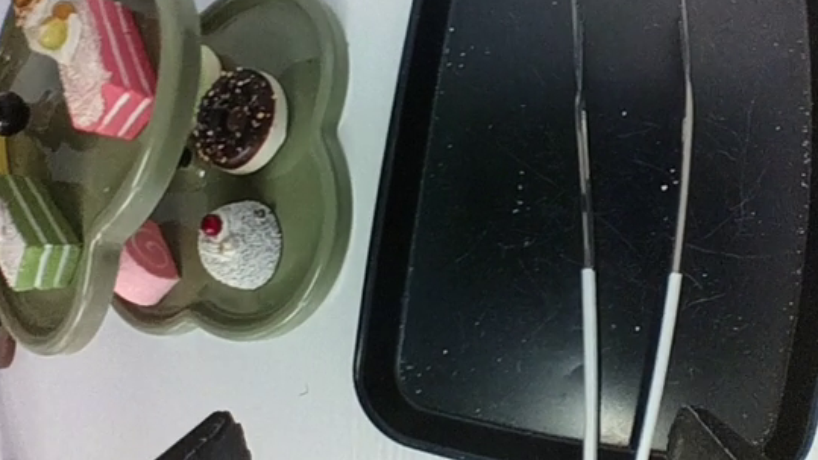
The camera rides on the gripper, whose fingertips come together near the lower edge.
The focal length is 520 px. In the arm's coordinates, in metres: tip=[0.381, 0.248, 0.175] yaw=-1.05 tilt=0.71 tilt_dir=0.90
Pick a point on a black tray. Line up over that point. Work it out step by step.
Black tray: at (469, 346)
Spot straight below the gripper: (562, 343)
Gap right in the picture ≈ -0.050 m
Gap up in the picture ≈ -0.003 m
Picture right, in the arm's axes = (cos(yaw), sin(yaw)) = (cos(-1.05), sin(-1.05)) = (0.498, -0.867)
Picture up, in the arm's axes = (-sin(yaw), cos(yaw)) = (0.867, 0.498)
Move = gap right × picture right + gap up × picture up = -0.050 × (0.498, -0.867) + (-0.003) × (0.867, 0.498) = (-0.028, 0.042) m
Goal = tip + move = (0.381, 0.248) + (-0.028, 0.042) = (0.353, 0.290) m
Length of the move = √((-0.028)² + 0.042²) = 0.050 m
Lined up already (within 0.02 m)? 0.050 ≥ 0.02, so no
